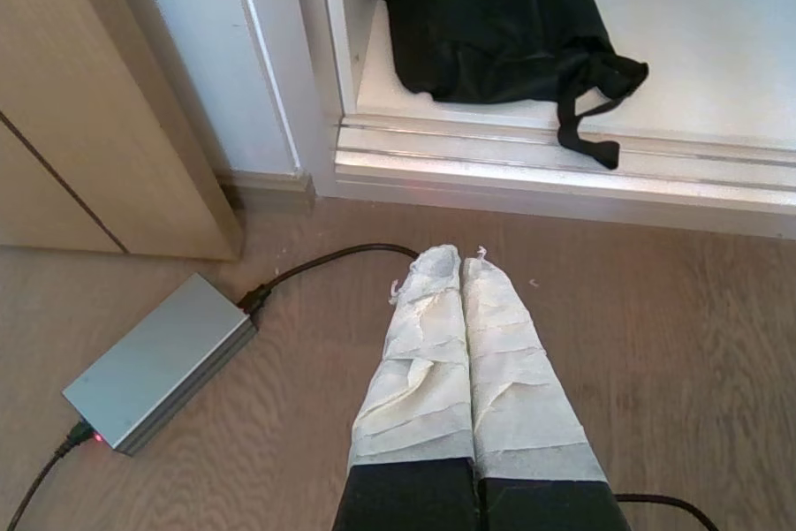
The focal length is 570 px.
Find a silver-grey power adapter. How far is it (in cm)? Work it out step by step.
Location: (134, 388)
Edge pixels: (93, 427), (224, 298)
Span in pixels = √((224 - 93)² + (427 - 298)²) = 184 px
Physical span ≈ 21.5 cm
Depth = focal length · physical span / span in pixels = 570 · 21.5 / 184 = 66.6 cm
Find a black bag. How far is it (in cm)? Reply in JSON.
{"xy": [499, 34], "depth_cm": 80.8}
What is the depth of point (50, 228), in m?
0.75
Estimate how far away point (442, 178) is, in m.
0.81
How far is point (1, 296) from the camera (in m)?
0.81
